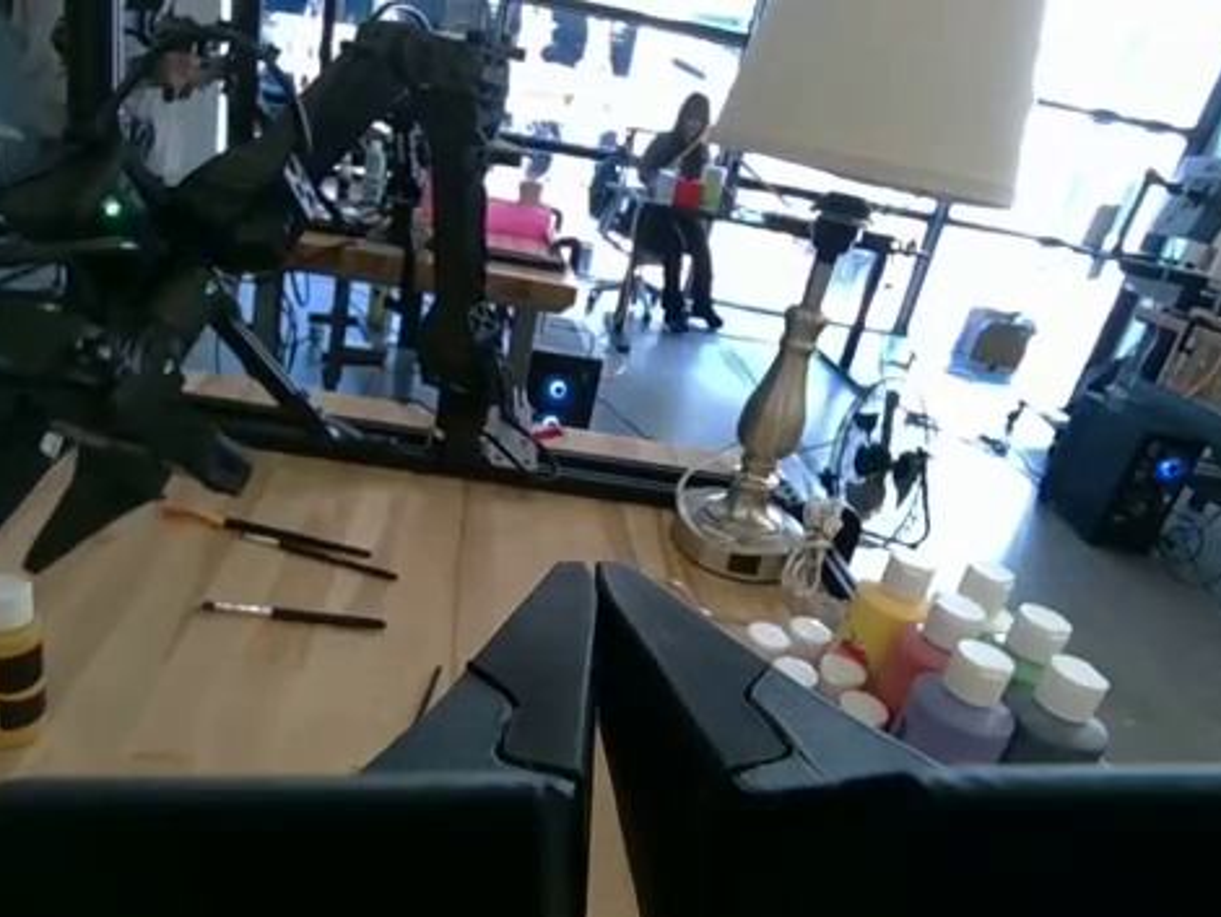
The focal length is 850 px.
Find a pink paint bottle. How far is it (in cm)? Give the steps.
Position in the image: (923, 650)
Edges: (878, 700), (970, 601)
Size in the image = sqrt((970 - 878)**2 + (700 - 601)**2) = 135 px
Actual size ~ 7.6 cm
Distance = focal length * actual size / size in the image = 850 * 7.6 / 135 = 47.9 cm
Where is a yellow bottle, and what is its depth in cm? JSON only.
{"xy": [3, 635], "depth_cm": 43.5}
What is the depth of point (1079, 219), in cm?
410.1
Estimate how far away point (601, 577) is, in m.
0.101
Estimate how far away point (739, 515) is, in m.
0.807
